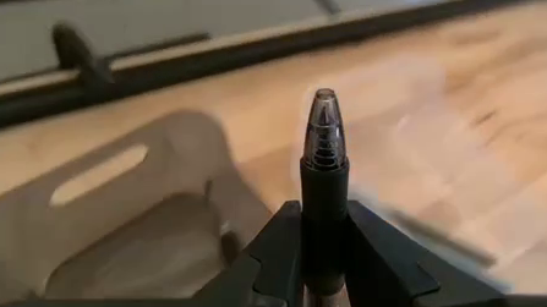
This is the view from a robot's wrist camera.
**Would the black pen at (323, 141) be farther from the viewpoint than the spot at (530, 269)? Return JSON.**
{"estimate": false}

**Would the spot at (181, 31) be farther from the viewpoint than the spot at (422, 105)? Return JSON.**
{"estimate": true}

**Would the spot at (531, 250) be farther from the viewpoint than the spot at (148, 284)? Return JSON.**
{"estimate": true}

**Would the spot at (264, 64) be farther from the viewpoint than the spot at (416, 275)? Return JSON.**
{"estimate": true}

